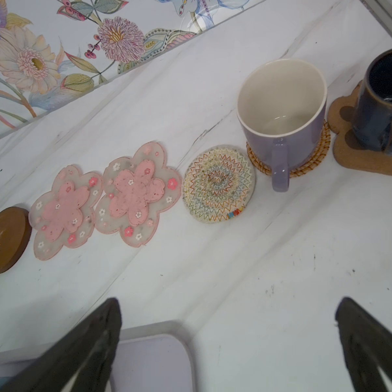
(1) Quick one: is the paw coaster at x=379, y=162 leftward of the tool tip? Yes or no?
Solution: no
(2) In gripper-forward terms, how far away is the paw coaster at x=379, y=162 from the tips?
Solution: about 16.7 cm
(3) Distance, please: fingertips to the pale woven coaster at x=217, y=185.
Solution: about 21.0 cm
